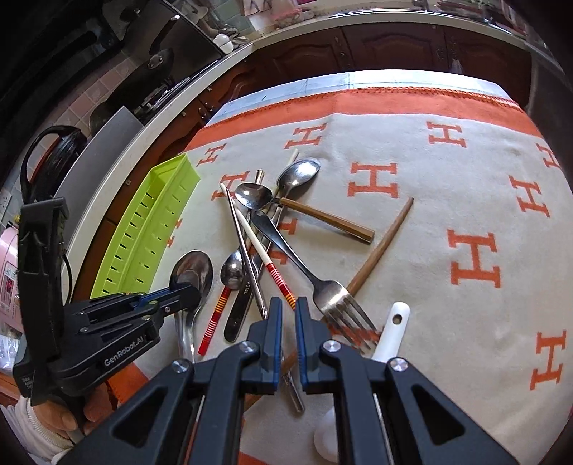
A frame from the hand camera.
So how far away from us is the spot at 214,174 in this picture? Reply in plain English. -> From where the picture was taken, the spot at 214,174 is about 29.7 cm away.
quick q: the brown wooden chopstick at pixel 381,246 under 20 cm from the cam? -> yes
Determine the distance from the brown wooden chopstick at pixel 381,246 to the stove at pixel 161,96. Reply in plain English. -> distance from the brown wooden chopstick at pixel 381,246 to the stove at pixel 161,96 is roughly 84.5 cm
How far does the camera sit from the spot at 465,221? Reply in plain English. -> The spot at 465,221 sits 13.1 cm from the camera.
